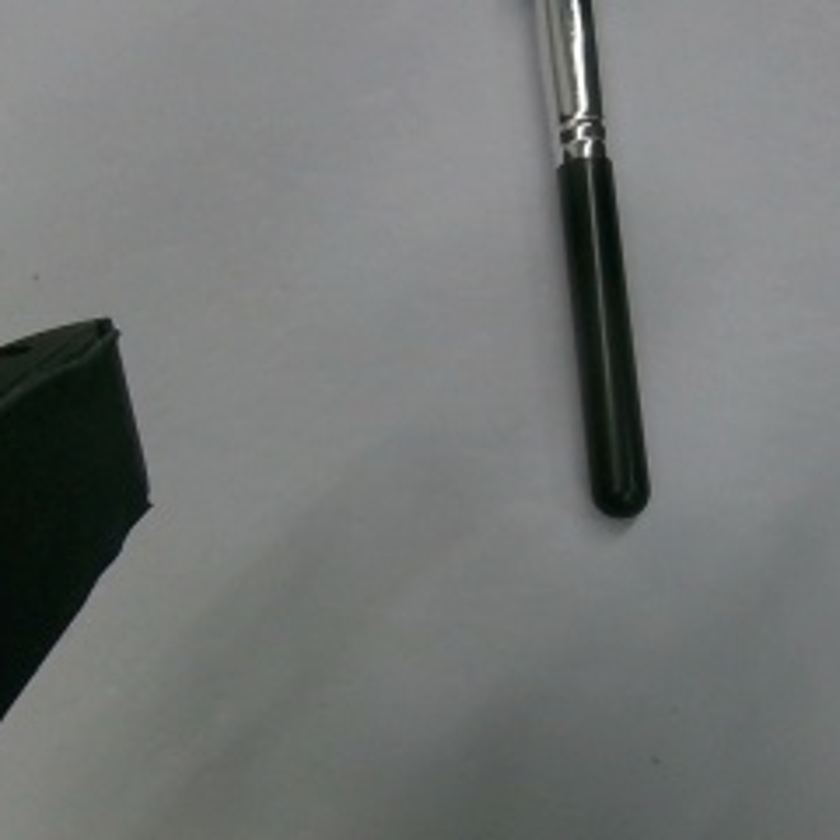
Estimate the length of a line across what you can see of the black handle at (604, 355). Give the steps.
Physical span ≈ 7.5 cm
Opposite edges: (583, 164), (623, 515)
Apparent span = √((623 - 583)² + (515 - 164)²) = 353 px
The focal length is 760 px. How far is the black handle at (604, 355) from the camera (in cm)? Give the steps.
Depth = focal length · physical span / apparent span = 760 · 7.5 / 353 = 16.1 cm
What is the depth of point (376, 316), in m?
0.164
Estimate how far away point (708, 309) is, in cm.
16.5
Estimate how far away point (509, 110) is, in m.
0.172
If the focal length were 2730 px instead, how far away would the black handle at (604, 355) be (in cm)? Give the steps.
Depth = focal length · physical span / apparent span = 2730 · 7.5 / 353 = 58.0 cm
